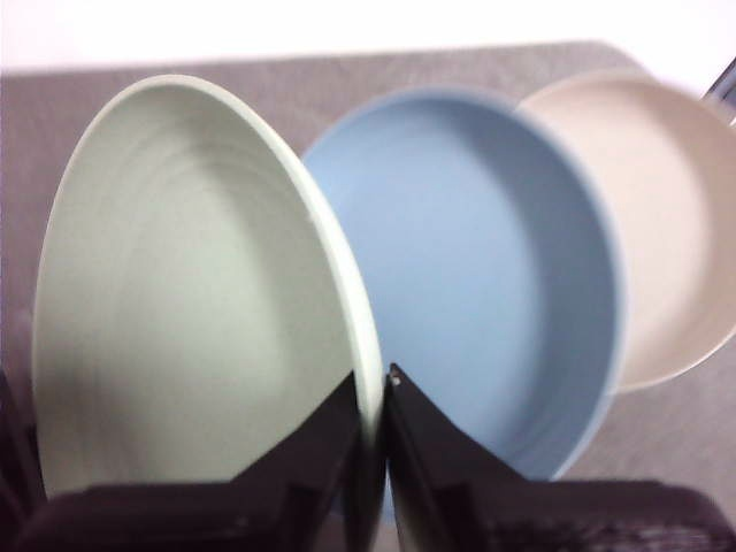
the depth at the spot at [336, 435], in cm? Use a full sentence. From where the picture was taken, the spot at [336, 435] is about 9.4cm away.
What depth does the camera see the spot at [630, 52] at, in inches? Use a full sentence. The distance between the lens and the spot at [630, 52] is 36.1in.
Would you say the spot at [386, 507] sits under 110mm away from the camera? no
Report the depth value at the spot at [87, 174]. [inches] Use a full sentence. The spot at [87, 174] lies at roughly 7.5in from the camera.
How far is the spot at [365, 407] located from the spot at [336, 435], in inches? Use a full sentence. A straight line from the spot at [365, 407] to the spot at [336, 435] would be 0.5in long.
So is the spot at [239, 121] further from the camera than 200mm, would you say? no
